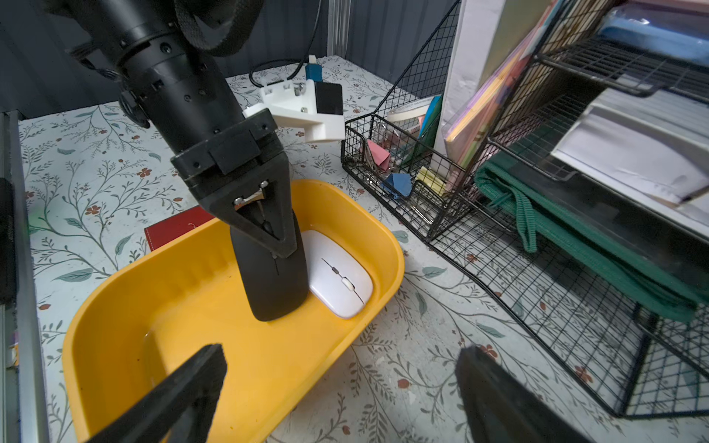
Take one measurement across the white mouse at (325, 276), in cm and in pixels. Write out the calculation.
Real size ~ 5.4 cm
Edges: (312, 291), (348, 253)
Size in pixels = sqrt((348 - 312)**2 + (291 - 253)**2) = 52 px
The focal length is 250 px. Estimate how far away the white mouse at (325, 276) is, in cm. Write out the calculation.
Depth = focal length * real size / size in pixels = 250 * 5.4 / 52 = 26.0 cm
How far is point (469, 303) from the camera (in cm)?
27.4
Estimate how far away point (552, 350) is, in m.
0.249
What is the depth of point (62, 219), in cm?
30.0
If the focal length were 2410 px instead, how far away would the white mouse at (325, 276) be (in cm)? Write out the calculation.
Depth = focal length * real size / size in pixels = 2410 * 5.4 / 52 = 250.3 cm
